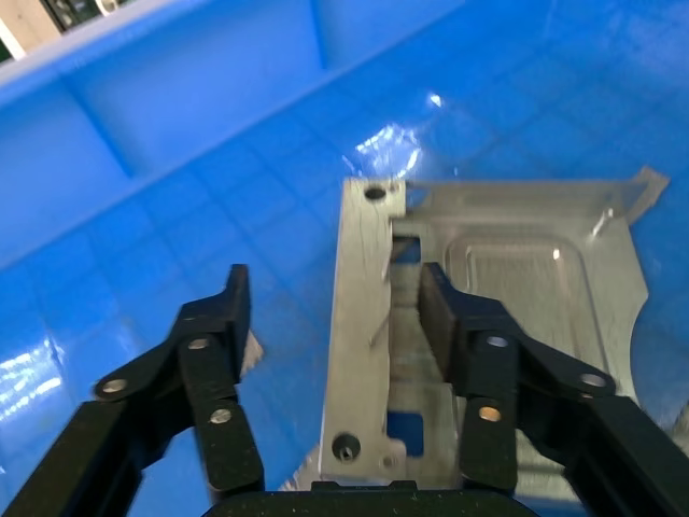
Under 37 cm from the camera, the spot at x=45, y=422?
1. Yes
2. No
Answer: 1
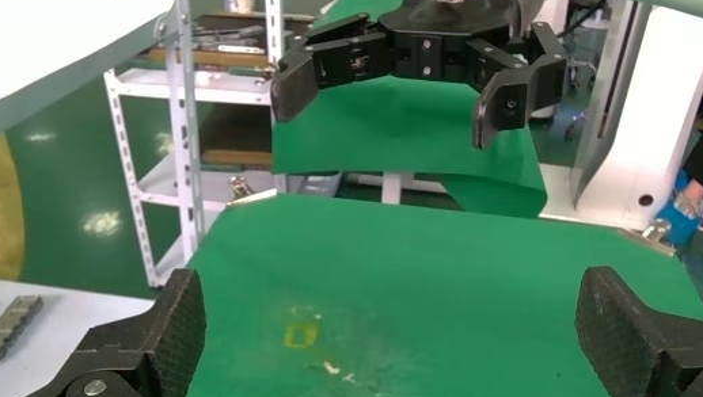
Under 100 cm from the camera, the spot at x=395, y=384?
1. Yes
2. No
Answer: 1
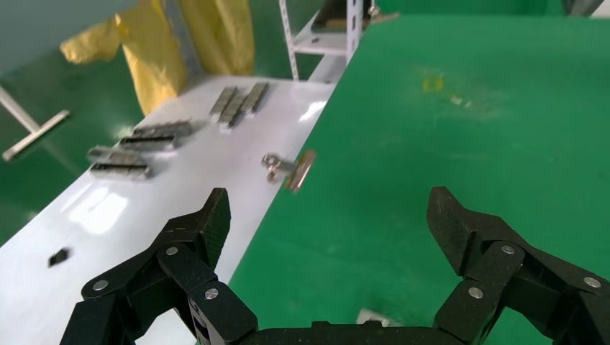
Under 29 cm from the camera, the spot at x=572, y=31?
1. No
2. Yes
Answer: 1
